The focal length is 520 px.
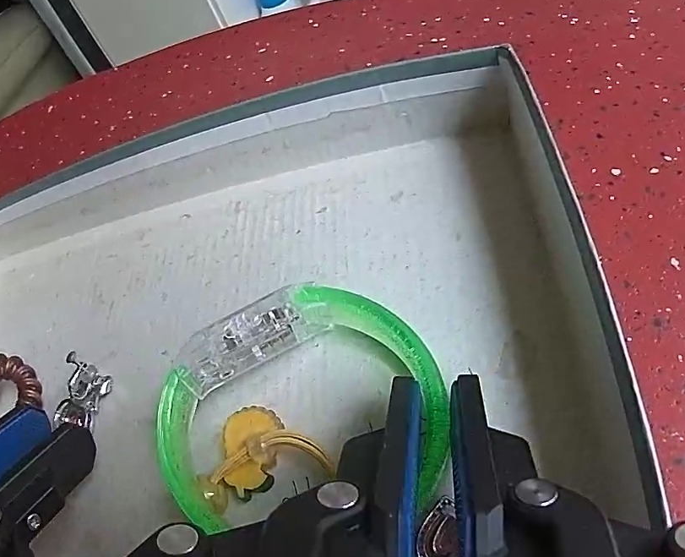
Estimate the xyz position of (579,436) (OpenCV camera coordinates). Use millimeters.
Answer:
(58, 40, 116)

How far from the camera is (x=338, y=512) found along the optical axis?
7.5 centimetres

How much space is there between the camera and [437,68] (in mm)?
158

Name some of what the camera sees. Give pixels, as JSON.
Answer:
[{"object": "green bangle", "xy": [358, 302]}, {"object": "yellow cord ornament", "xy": [248, 437]}]

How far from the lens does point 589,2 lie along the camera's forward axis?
204 millimetres

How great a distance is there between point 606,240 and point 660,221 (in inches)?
0.79

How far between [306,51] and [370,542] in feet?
0.768

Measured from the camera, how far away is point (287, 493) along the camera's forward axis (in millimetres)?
134

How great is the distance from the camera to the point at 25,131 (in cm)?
31.8

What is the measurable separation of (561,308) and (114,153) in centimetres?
17.0

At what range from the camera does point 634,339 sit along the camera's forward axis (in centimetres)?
12.8

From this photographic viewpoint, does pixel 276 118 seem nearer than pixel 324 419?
No

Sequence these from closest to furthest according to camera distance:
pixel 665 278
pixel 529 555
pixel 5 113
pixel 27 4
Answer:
pixel 529 555 → pixel 665 278 → pixel 5 113 → pixel 27 4

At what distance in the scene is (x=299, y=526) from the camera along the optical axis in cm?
7.2

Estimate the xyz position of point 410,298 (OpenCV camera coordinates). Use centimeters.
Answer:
(2.0, 0.6, 15.3)

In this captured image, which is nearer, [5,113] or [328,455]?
[328,455]

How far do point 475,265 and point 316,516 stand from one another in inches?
3.85

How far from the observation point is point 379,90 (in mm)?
167
